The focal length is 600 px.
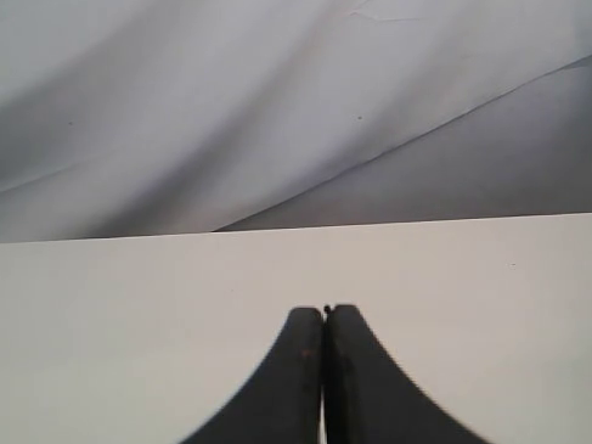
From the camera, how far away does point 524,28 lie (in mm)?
957

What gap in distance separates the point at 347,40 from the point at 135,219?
45.2cm

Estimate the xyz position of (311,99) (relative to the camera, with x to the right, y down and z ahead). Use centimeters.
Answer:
(2.6, -19.8, 95.9)

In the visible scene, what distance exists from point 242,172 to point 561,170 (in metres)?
0.598

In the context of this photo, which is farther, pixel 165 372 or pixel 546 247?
pixel 546 247

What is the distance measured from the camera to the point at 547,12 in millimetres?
948

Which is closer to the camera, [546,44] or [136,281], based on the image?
[136,281]

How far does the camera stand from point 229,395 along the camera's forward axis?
449 millimetres

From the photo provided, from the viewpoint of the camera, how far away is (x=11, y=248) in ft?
2.318

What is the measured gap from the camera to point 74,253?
69.2cm

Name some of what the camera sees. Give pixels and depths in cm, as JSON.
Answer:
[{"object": "table", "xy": [103, 315], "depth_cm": 56.2}]

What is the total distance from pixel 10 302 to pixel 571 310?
1.741ft

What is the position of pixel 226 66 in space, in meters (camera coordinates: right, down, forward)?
(-0.104, -0.235, 0.908)

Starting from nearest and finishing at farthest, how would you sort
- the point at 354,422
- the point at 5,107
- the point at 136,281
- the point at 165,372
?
the point at 354,422 < the point at 165,372 < the point at 136,281 < the point at 5,107

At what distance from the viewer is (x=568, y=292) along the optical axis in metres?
0.581

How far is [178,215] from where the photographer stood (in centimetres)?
102.4

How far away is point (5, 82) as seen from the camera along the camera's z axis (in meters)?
0.879

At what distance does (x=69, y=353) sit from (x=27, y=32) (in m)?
0.539
